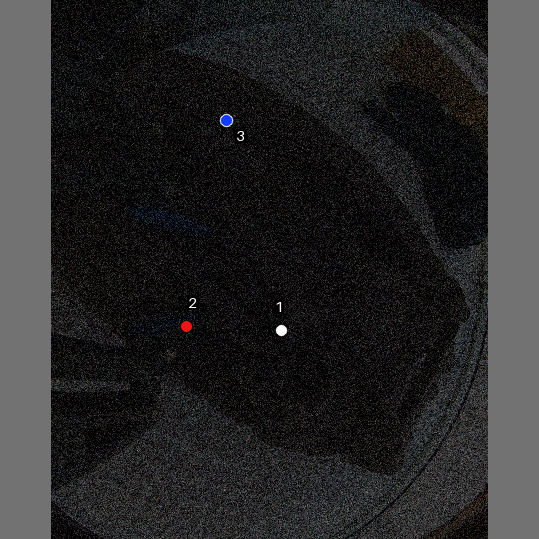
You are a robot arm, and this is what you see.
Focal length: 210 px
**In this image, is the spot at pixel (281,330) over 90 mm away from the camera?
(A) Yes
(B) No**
A

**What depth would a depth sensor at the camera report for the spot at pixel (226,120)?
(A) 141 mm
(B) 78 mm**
A

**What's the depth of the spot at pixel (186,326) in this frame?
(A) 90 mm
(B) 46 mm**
A

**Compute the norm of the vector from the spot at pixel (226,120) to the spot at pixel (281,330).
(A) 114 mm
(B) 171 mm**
B

